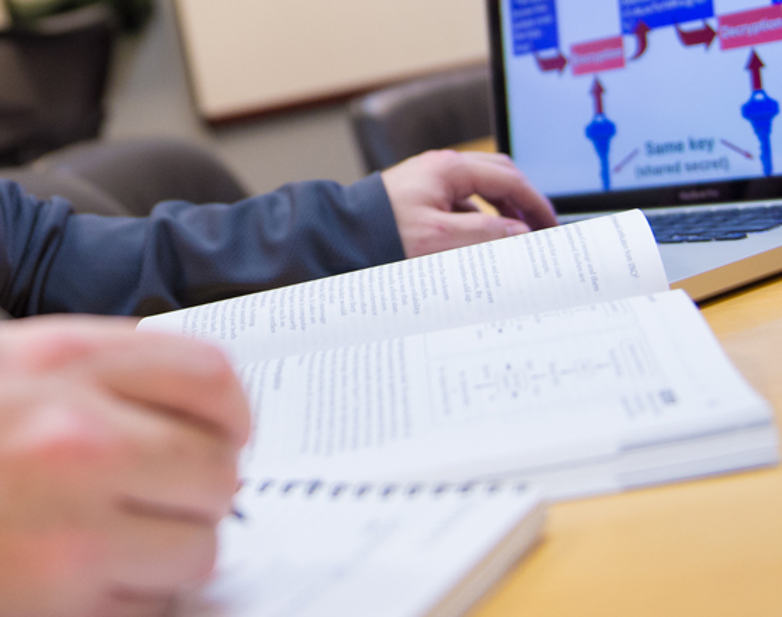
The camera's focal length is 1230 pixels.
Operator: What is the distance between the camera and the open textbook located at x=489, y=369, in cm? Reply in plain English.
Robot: The open textbook located at x=489, y=369 sits about 59 cm away.
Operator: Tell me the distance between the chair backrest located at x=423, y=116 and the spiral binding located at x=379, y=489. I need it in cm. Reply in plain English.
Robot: Roughly 123 cm in a straight line.
